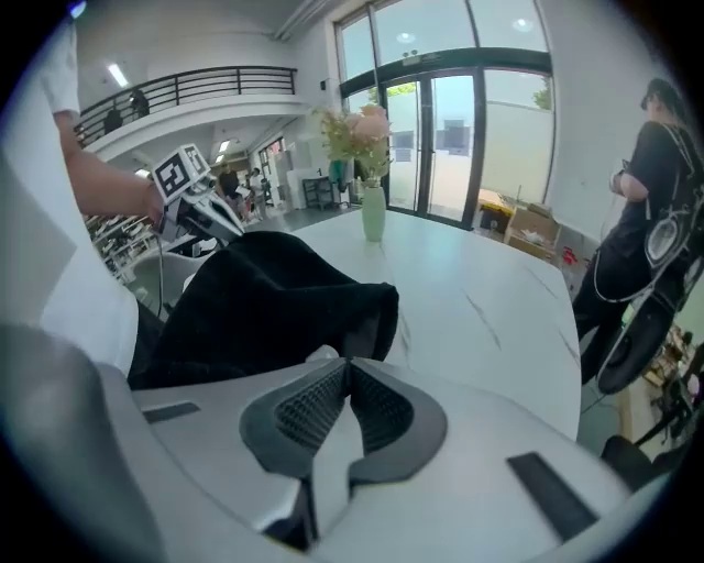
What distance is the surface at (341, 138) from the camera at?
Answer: 27.9 centimetres.
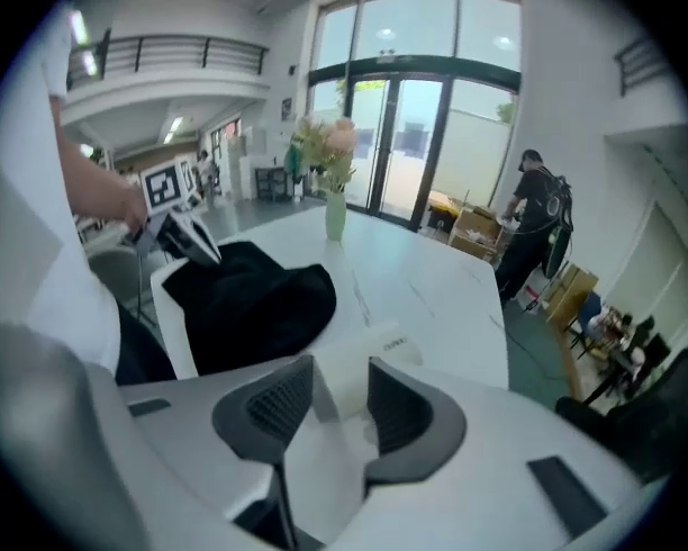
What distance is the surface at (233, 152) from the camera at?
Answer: 330.3 centimetres.
